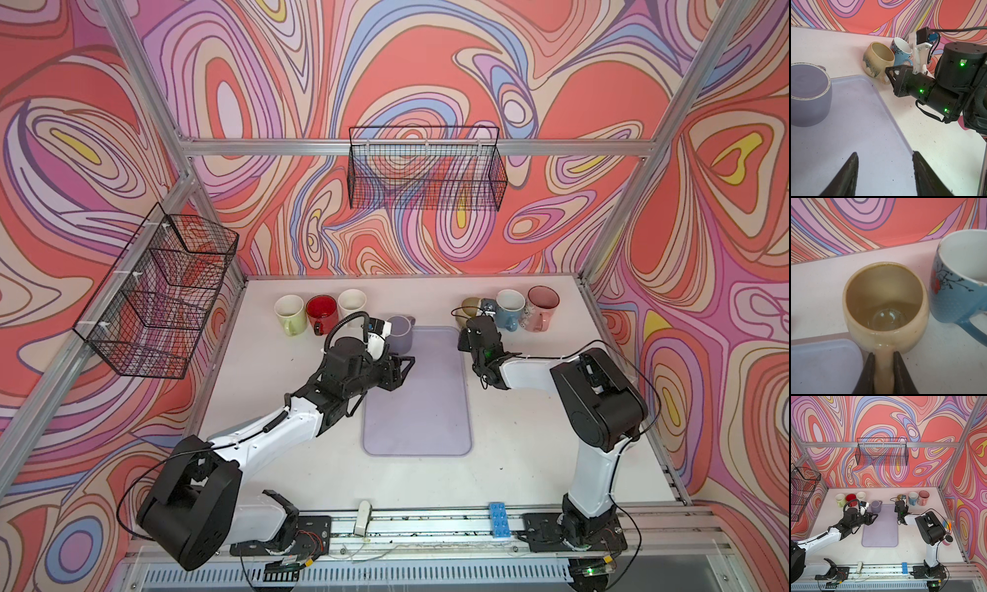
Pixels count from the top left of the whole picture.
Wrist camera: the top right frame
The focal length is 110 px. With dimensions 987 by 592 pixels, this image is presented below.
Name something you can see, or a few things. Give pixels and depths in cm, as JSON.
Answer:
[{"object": "purple mug", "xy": [804, 105], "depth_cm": 16.7}]

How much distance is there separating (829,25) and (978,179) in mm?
760

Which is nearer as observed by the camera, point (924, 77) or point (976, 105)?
point (976, 105)

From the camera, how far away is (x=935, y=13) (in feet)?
2.005

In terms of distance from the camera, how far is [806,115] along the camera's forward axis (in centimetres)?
18.9

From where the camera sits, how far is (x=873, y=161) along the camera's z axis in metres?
0.247

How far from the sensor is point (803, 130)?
0.212 metres

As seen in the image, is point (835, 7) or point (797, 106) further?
point (835, 7)

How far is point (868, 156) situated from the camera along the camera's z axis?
248 mm

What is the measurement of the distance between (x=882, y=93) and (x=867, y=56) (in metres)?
0.118

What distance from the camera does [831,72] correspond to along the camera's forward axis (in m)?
0.313

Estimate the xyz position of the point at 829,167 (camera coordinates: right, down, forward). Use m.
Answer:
(-0.111, 0.123, 0.204)

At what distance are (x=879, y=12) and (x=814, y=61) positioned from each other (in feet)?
1.281

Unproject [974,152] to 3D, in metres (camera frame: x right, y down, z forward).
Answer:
(0.347, 0.206, 0.458)

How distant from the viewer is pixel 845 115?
268 mm

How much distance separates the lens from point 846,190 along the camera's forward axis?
2.77 inches

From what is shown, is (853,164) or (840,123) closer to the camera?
(853,164)

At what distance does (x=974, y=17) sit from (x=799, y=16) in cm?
71.6
